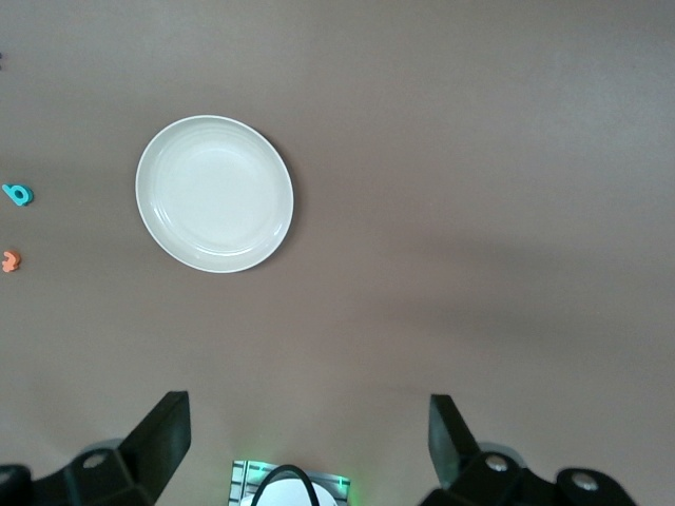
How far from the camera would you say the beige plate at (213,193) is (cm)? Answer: 52.7 cm.
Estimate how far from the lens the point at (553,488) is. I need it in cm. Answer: 10.0 cm.
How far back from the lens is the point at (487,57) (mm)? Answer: 471 mm.
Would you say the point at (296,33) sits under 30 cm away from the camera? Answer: No.
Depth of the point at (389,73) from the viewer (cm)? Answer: 48.0 cm.
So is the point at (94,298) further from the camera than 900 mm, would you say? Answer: No.
